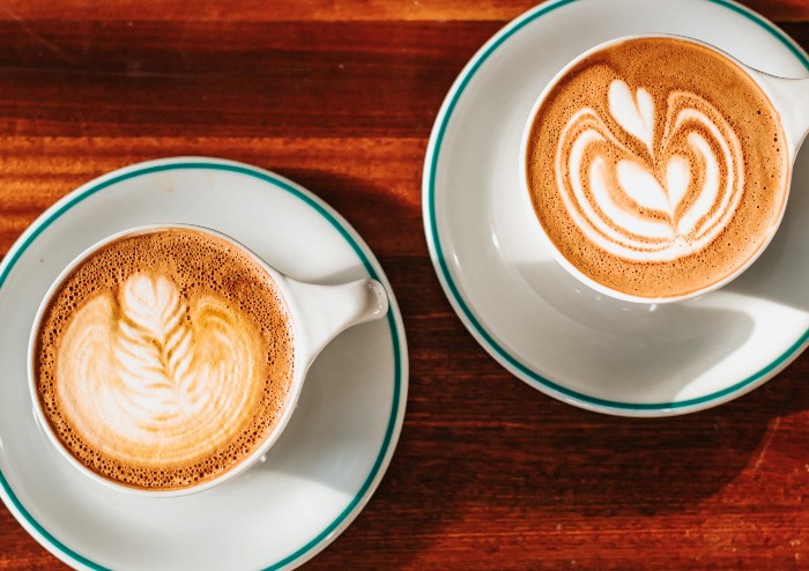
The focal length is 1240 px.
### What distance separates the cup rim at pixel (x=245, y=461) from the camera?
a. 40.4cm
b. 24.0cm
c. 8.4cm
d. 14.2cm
a

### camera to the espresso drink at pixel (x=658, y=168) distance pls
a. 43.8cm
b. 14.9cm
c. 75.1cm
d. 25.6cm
a

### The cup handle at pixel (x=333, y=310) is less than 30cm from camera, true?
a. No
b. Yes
a

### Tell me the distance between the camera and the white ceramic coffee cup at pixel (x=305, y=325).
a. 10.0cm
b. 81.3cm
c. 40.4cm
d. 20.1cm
c

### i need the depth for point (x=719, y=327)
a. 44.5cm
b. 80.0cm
a

